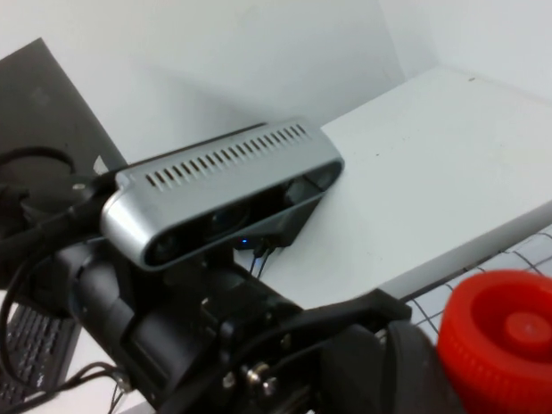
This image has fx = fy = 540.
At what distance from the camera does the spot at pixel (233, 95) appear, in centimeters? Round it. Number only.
123
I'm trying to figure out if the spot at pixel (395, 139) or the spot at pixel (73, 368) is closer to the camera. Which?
spot at pixel (73, 368)
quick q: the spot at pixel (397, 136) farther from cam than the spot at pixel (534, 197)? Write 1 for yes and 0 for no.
1
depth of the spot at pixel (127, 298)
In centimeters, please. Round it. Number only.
21
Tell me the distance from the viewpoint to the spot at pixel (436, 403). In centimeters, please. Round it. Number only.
8
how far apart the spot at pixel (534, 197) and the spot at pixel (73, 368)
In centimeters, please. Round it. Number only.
67
